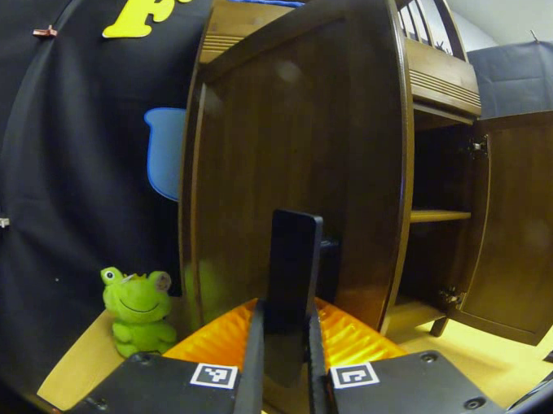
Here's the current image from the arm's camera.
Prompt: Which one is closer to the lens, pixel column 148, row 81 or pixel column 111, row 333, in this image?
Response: Pixel column 111, row 333

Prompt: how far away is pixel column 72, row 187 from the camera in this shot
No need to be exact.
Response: Roughly 61 centimetres

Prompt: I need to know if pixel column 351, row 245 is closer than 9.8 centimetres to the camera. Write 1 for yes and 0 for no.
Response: 0

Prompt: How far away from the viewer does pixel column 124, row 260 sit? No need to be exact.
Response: Roughly 70 centimetres

